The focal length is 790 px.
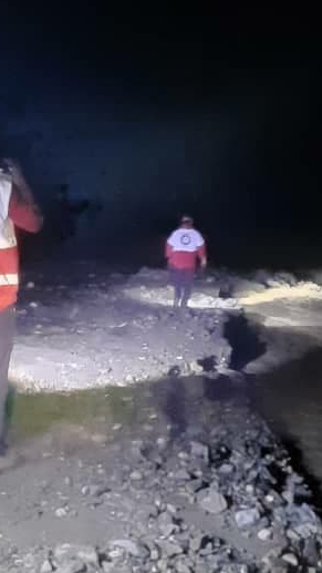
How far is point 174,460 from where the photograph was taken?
525 centimetres

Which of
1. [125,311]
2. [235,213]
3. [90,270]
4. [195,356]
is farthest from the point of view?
[235,213]

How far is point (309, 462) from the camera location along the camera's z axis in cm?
662

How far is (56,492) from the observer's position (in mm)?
4612

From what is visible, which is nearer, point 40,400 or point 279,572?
point 279,572

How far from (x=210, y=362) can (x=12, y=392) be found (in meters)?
2.78

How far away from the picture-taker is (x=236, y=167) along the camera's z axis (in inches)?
1513

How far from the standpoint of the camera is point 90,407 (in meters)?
6.51

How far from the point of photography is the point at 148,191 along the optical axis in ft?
119

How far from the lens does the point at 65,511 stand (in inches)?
173

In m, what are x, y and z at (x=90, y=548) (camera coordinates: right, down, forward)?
(-0.37, 1.34, 3.97)

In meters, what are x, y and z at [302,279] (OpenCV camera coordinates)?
(3.26, -0.15, 18.07)

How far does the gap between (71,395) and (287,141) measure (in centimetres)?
3481

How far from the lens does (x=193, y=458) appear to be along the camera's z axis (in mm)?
5314

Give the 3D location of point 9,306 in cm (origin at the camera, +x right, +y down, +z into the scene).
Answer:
(-90, 13, 481)

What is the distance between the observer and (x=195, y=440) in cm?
566

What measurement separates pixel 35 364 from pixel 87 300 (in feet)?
14.8

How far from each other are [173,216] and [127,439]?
89.0 feet

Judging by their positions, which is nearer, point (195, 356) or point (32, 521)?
point (32, 521)

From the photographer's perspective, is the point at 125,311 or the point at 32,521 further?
the point at 125,311

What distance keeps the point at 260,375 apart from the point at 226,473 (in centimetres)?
456

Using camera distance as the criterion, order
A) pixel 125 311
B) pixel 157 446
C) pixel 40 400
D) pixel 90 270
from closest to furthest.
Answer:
pixel 157 446 < pixel 40 400 < pixel 125 311 < pixel 90 270

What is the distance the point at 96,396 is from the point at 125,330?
301 centimetres
